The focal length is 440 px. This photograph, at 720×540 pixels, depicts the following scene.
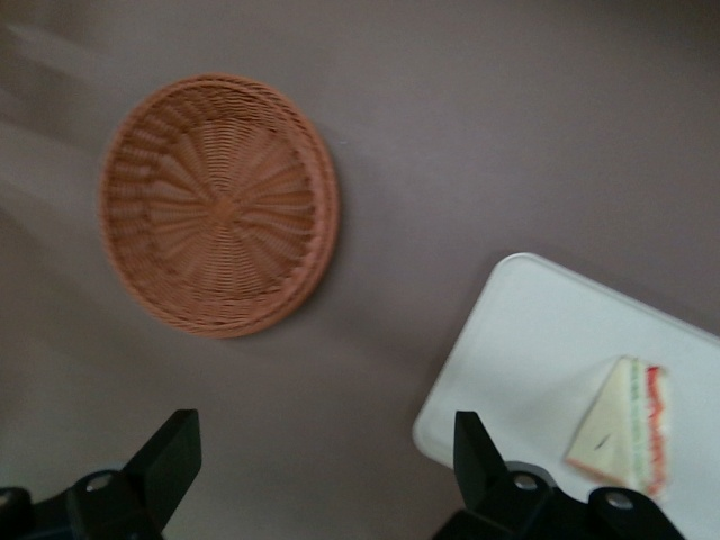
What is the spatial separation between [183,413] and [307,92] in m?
0.45

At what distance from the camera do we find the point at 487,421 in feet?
1.68

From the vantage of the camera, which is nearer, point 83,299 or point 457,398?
point 457,398

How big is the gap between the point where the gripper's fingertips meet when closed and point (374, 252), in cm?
36.2

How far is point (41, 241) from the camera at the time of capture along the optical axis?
0.59m

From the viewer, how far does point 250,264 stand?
0.53 m

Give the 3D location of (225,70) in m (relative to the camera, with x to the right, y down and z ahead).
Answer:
(-0.166, -0.249, 0.525)

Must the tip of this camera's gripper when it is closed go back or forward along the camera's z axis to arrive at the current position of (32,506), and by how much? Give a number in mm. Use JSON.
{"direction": "back", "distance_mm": 60}

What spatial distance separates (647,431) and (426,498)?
0.26m

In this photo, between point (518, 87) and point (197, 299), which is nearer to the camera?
point (518, 87)

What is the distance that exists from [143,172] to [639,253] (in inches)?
22.84

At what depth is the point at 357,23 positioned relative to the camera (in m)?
0.50

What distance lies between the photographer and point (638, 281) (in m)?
0.47

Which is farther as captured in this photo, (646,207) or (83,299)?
(83,299)

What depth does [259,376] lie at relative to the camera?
1.814 feet

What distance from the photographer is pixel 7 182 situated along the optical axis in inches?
23.05

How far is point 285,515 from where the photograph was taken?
56.5cm

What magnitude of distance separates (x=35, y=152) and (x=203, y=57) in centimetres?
26.4

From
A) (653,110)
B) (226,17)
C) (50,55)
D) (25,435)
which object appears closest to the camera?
(653,110)

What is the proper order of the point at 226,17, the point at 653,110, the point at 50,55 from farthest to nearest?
the point at 50,55 → the point at 226,17 → the point at 653,110

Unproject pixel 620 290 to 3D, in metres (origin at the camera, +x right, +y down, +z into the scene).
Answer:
(0.283, 0.016, 0.476)

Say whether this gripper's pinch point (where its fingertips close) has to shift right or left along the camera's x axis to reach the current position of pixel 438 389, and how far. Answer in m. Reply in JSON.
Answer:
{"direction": "right", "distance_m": 0.101}

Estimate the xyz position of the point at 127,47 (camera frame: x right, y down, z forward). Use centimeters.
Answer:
(-29.4, -28.5, 54.2)

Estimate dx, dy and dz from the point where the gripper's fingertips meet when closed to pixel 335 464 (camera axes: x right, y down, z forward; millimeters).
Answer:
(-22, 185, 384)

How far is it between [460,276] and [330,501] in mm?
329

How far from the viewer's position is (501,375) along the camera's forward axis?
0.50 metres

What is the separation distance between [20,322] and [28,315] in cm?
1.6
